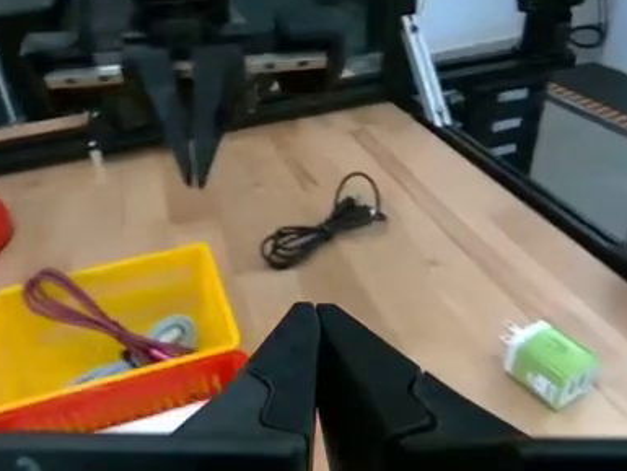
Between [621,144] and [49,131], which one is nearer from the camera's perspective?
[49,131]

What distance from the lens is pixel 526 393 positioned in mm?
330

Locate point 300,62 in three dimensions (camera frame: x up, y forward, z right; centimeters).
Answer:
(10.7, 32.7, -0.9)

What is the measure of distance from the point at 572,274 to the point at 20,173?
0.615 meters

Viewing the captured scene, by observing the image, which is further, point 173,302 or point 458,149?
point 458,149

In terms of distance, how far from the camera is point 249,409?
63 millimetres

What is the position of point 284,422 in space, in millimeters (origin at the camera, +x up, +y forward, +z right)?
(-21, 60, -3)

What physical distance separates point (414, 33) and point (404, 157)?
19.1 cm

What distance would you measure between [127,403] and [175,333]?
0.080 meters

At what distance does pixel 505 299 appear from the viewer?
1.324 feet

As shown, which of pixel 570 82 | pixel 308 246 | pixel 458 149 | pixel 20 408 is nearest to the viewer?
pixel 20 408

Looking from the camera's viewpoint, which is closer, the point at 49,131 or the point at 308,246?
the point at 308,246

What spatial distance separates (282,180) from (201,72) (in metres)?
0.288

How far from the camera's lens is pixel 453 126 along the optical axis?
664 mm

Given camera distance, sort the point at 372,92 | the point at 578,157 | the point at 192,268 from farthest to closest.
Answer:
1. the point at 578,157
2. the point at 372,92
3. the point at 192,268

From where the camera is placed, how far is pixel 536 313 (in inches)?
15.32

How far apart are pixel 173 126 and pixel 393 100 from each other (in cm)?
52.1

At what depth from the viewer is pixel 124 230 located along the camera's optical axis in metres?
0.510

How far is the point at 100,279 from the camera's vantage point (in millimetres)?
365

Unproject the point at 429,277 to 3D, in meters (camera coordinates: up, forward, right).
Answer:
(-0.034, 0.427, 0.090)

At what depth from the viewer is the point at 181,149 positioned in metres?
0.288

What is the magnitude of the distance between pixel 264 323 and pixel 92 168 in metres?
0.371

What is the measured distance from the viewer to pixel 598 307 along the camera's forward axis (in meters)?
0.392
